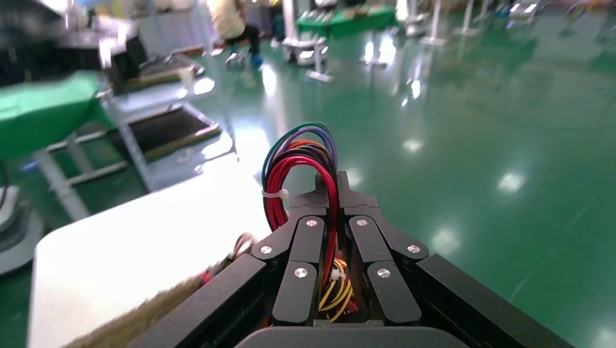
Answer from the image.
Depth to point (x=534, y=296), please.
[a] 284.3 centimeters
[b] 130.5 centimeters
[b] 130.5 centimeters

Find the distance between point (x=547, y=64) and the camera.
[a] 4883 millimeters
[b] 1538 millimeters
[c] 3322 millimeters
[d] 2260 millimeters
[c] 3322 millimeters

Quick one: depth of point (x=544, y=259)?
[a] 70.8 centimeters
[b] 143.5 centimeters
[b] 143.5 centimeters

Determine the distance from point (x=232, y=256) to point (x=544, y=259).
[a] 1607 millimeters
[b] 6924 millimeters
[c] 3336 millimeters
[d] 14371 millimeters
[a] 1607 millimeters

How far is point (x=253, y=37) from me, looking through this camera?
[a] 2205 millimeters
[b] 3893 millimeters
[b] 3893 millimeters

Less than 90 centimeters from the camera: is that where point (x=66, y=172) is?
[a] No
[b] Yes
[a] No

